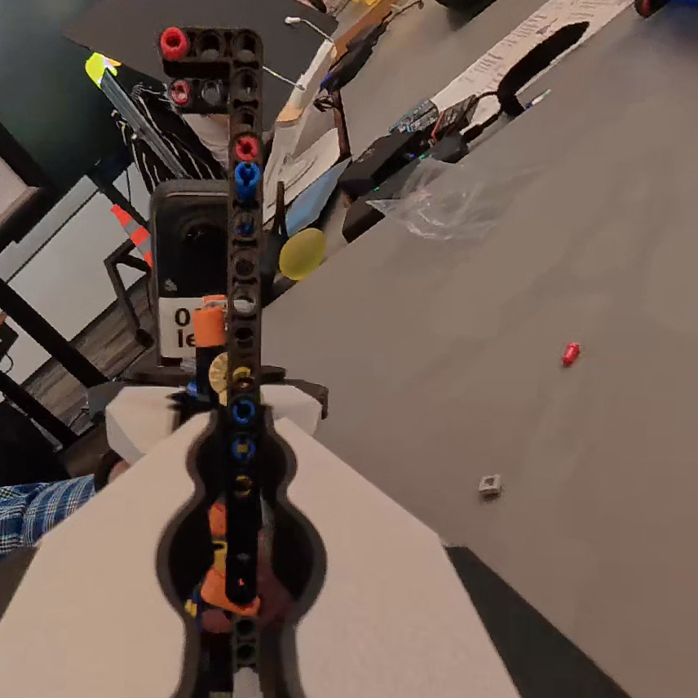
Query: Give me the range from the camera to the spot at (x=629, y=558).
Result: Approximately 233 mm.
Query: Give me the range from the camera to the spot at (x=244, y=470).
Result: Approximately 128 mm.
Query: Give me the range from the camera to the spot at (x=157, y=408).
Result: Approximately 209 mm.
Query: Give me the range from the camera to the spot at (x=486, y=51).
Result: Approximately 919 mm.
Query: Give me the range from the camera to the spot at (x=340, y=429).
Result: Approximately 416 mm.
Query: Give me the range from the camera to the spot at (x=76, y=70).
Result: Approximately 3490 mm.
